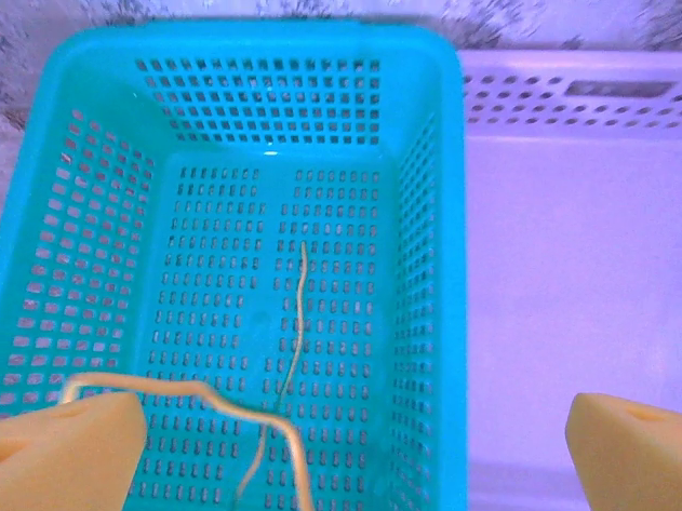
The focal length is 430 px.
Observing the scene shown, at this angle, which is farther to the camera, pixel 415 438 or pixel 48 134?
pixel 48 134

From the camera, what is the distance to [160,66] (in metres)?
0.288

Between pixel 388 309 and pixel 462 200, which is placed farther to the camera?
pixel 388 309

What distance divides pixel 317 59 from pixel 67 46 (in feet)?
0.524

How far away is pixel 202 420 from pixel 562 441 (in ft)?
0.830

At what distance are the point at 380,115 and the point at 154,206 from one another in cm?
19.5

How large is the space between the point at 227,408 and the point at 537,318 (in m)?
0.233

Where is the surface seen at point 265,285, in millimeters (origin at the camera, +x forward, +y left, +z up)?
(327, 58, -23)

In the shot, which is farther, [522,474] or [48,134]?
[522,474]

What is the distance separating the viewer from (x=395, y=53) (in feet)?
0.846

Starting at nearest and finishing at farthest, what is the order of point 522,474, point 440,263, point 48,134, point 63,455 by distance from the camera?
point 63,455
point 440,263
point 48,134
point 522,474

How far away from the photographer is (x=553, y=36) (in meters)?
0.269

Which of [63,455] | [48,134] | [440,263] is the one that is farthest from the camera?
[48,134]

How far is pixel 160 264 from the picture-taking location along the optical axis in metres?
0.338

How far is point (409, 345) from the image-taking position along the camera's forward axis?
26.3 cm

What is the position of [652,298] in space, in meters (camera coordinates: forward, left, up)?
(0.301, -0.226, -0.031)

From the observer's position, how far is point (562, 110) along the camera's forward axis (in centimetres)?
30.8

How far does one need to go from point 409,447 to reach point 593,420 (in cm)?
17.7

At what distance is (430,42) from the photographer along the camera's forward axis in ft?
0.825

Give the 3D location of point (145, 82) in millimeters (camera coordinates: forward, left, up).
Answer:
(297, 137, 121)

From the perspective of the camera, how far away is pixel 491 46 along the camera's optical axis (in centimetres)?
28.2

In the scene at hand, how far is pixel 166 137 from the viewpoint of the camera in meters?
0.341

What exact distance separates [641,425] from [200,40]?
11.48 inches
